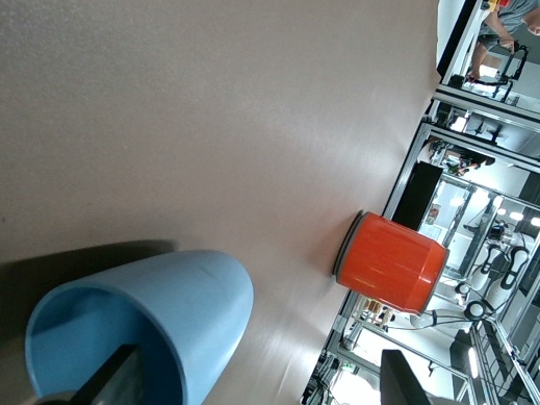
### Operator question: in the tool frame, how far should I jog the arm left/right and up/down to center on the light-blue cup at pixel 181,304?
Left 3.5 centimetres; up 2.5 centimetres

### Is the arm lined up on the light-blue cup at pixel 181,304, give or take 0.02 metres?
No

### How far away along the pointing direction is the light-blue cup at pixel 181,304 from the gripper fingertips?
0.9 centimetres

